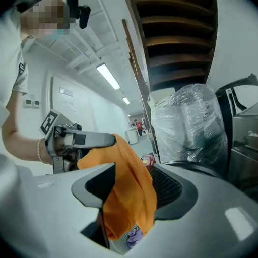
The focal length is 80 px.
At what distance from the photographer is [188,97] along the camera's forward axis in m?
0.382

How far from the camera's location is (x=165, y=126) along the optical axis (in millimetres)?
581

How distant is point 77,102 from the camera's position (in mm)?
1253

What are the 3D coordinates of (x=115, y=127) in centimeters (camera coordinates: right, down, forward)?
(-51.7, -4.8, 291.6)

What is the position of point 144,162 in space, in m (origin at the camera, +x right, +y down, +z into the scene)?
(0.197, 0.434, 0.937)

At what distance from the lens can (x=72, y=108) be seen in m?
1.139

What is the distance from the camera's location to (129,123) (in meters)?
4.601

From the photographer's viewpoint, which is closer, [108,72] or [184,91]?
[184,91]

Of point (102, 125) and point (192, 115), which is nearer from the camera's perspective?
point (192, 115)

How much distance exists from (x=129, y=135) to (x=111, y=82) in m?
2.463

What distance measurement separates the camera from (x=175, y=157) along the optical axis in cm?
50.7

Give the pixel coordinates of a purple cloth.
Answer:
[134,236]

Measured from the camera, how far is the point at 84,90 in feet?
5.049

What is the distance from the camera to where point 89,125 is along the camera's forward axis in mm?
1510

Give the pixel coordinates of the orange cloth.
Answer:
[128,191]

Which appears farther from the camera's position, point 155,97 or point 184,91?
point 155,97

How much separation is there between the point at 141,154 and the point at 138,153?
217mm

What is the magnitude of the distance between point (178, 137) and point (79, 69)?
2237 mm

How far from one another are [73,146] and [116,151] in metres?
0.085
